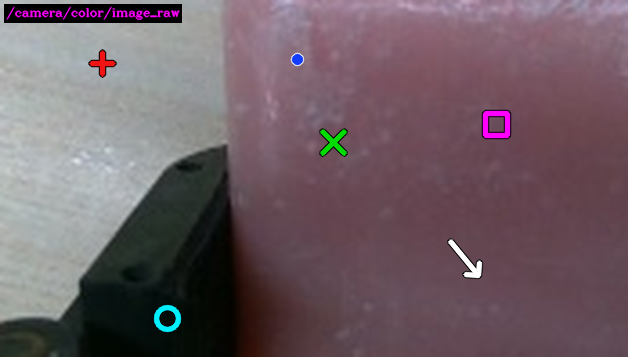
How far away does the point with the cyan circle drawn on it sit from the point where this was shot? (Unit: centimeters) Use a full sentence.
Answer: The range from the camera to the point with the cyan circle drawn on it is 7.1 cm.
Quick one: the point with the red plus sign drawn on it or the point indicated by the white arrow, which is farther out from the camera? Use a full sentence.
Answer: Of the point indicated by the white arrow and the point with the red plus sign drawn on it, the more remote from the camera is the point with the red plus sign drawn on it.
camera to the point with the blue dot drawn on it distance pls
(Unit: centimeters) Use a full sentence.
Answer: Looking through the camera, the point with the blue dot drawn on it is about 7.3 cm away.
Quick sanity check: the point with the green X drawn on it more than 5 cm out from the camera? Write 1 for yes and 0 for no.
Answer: 1
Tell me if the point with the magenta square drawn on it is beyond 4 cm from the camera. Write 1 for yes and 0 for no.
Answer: 1
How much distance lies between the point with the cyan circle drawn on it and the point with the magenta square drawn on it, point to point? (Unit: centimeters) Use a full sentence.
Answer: Taking depth into account, the point with the cyan circle drawn on it and the point with the magenta square drawn on it are 3.4 cm apart.
